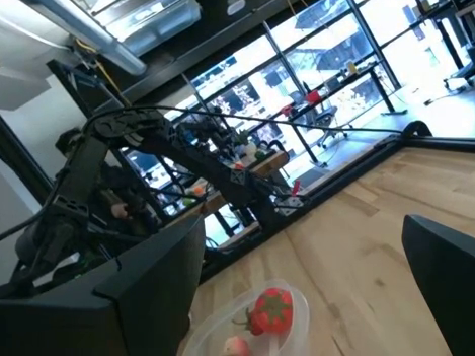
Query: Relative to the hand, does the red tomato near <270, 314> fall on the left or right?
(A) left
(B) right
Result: (A)
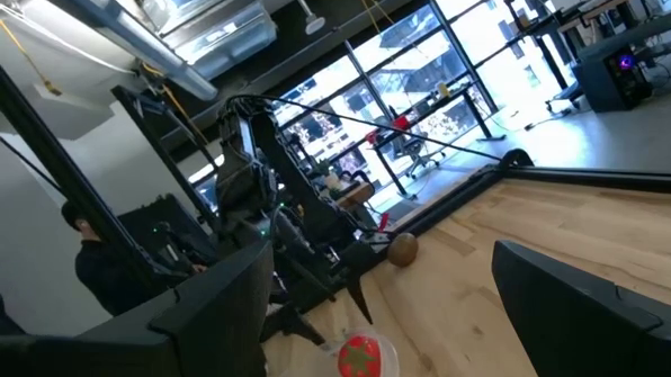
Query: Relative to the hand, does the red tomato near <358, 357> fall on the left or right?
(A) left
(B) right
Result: (A)
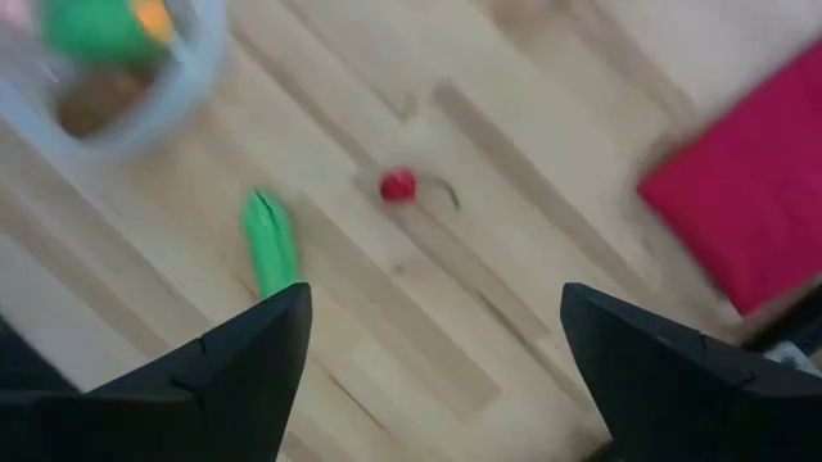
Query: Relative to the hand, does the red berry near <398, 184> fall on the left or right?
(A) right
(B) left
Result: (B)
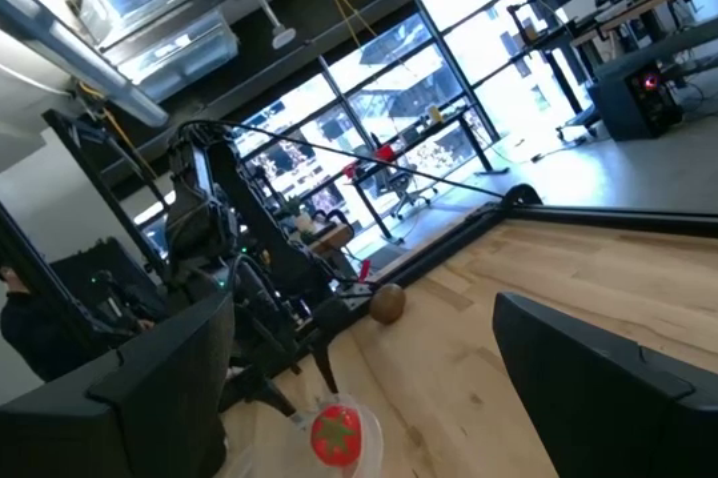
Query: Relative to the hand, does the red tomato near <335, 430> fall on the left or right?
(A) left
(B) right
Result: (A)
